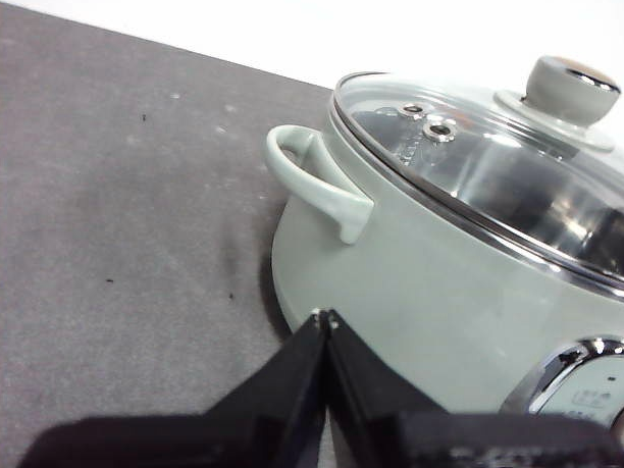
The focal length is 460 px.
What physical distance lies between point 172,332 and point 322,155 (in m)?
0.130

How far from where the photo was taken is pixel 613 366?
0.592ft

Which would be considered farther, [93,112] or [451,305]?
[93,112]

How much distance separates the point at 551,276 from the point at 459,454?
0.461 ft

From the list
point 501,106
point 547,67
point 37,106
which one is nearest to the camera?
point 547,67

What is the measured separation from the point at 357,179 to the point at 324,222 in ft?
0.091

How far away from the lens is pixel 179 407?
0.228m

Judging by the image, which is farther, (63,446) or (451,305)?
(451,305)

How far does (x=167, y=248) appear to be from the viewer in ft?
1.043

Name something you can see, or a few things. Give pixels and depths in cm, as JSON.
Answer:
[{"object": "dark grey table", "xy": [112, 210], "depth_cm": 33.2}, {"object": "big round sage-green cooker pot", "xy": [419, 293], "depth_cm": 19.5}]

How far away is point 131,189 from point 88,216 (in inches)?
1.95

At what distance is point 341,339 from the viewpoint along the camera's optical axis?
4.27 inches

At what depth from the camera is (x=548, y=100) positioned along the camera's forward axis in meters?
0.238

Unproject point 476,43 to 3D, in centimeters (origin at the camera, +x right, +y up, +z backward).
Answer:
(27.9, 32.3, -77.9)

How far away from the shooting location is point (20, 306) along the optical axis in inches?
9.67

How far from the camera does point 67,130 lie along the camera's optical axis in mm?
399

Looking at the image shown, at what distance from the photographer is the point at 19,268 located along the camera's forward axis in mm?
265

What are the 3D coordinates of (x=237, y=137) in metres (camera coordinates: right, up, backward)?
(-0.080, 0.104, -0.499)
